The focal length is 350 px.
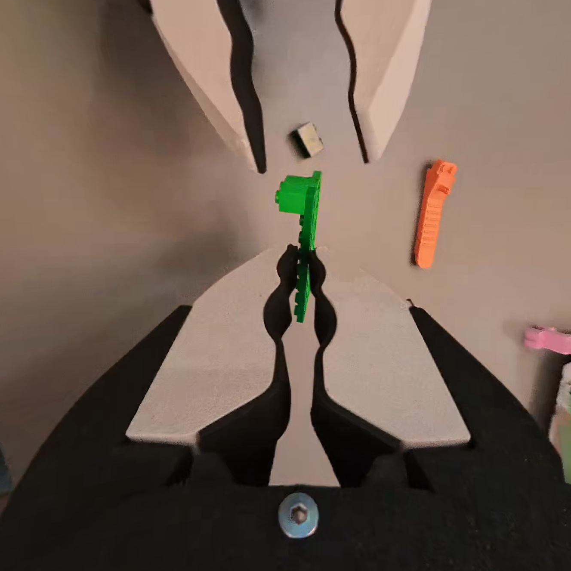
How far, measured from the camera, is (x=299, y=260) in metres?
0.138

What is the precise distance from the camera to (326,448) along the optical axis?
0.252ft

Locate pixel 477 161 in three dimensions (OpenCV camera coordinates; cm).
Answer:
(14.3, -9.2, 24.5)

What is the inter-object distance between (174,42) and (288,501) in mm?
122

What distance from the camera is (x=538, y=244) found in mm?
297

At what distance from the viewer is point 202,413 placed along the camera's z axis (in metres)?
0.069

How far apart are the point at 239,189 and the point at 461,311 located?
20.3cm

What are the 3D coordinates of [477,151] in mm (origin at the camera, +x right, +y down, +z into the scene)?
(141, -98, 243)

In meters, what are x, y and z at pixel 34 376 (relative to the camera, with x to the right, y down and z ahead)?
(-0.112, 0.040, 0.163)

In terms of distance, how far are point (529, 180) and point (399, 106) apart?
23.9 centimetres

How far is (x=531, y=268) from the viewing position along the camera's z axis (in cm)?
30.0

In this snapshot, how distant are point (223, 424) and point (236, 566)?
0.93 inches

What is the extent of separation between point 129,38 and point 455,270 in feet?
0.806

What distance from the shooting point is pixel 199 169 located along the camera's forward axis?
17.1 cm

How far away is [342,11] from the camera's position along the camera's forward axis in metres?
0.089

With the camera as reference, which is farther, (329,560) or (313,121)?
(313,121)

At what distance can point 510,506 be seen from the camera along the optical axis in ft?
0.175

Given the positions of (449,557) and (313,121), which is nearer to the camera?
(449,557)

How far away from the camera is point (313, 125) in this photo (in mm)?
182

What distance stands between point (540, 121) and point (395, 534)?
1.090ft
